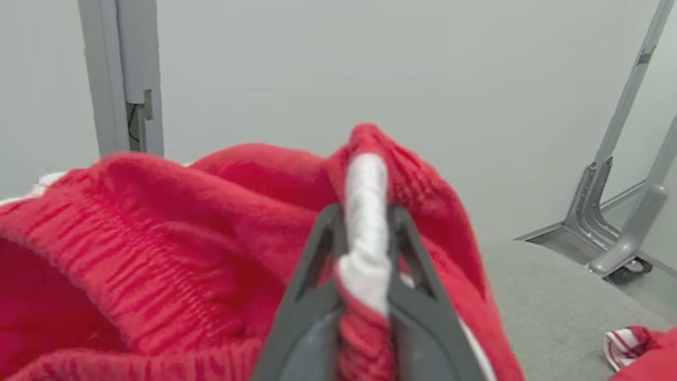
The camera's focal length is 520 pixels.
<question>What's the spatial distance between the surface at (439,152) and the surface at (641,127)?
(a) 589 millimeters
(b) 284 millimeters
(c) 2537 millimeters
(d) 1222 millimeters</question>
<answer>a</answer>
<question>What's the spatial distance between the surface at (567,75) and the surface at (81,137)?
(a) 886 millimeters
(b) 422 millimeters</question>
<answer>a</answer>
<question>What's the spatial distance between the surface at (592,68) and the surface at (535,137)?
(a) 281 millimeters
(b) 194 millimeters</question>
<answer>b</answer>
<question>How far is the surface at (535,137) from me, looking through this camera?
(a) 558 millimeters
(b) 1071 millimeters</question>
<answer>b</answer>
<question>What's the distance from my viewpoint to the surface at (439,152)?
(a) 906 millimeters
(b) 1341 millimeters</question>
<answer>a</answer>
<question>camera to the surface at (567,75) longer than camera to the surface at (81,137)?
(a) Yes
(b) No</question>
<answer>a</answer>
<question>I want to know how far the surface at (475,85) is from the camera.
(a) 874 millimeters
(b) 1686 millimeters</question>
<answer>a</answer>
